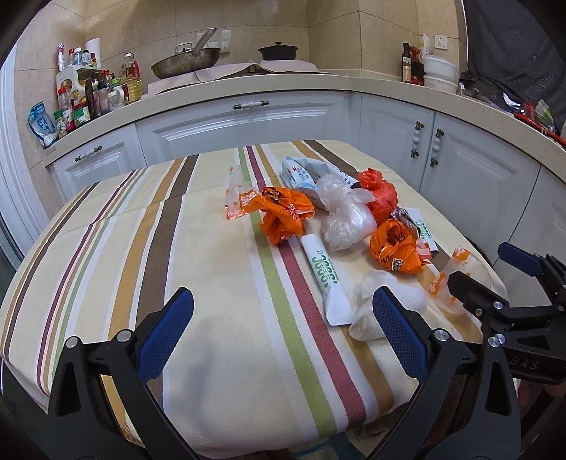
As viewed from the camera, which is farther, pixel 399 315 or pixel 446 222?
pixel 446 222

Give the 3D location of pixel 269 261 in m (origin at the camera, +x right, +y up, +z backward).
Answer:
(-0.013, -0.030, -0.198)

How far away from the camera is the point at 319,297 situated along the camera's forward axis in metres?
0.16

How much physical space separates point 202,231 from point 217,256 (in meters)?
0.05

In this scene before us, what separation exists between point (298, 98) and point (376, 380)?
2.607ft

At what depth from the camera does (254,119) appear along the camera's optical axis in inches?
26.26

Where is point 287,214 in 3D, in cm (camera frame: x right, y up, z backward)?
(0.3, 1.2, -18.2)

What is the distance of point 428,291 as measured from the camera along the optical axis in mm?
156

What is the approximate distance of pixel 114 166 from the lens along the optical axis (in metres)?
0.54

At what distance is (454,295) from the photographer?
10.7 cm

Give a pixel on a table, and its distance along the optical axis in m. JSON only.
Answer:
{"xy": [177, 247], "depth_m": 0.216}

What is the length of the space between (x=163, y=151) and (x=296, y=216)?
0.63 meters

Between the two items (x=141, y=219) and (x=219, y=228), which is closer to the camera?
(x=219, y=228)

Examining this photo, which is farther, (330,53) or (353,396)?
(330,53)

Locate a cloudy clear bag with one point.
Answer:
[344,216]

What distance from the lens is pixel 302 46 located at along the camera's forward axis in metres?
0.98

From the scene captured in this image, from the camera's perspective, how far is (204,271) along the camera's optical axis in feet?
0.62

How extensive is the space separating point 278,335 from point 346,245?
9.3 centimetres

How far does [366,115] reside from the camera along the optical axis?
0.70 metres
